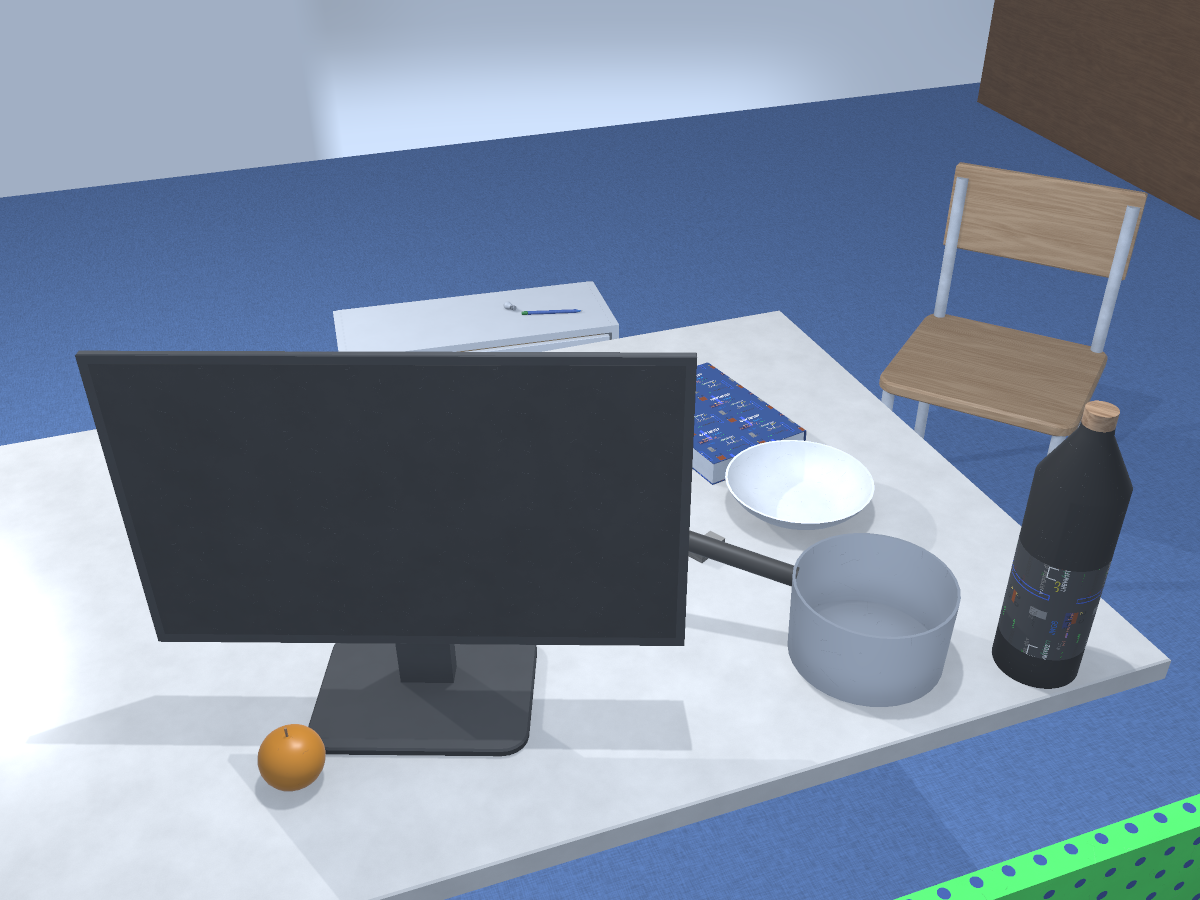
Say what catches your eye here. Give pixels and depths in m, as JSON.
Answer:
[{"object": "monitor", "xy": [406, 518], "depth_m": 1.051}, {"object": "bottle", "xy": [1064, 553], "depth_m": 1.087}]

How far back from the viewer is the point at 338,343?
8.439 ft

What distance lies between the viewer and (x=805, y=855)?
6.803 feet

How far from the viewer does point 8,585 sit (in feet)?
4.365

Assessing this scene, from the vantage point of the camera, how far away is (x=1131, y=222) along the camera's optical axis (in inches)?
99.75

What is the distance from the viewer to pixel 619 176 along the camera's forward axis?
200.96 inches

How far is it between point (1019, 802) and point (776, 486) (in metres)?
1.091

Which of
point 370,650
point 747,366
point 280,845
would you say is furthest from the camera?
point 747,366

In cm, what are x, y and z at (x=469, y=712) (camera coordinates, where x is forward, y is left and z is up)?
(114.3, 13.1, -26.3)

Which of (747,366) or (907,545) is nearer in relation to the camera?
(907,545)

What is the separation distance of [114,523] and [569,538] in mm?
690

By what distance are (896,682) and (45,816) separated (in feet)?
2.691

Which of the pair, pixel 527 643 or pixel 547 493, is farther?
pixel 527 643

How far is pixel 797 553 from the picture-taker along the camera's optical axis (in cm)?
137.0

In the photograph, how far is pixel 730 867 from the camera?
205.3cm

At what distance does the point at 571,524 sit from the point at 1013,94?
5439mm

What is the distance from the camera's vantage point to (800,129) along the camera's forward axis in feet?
18.556

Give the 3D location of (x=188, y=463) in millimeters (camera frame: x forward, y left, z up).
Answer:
(1022, 369, -12)
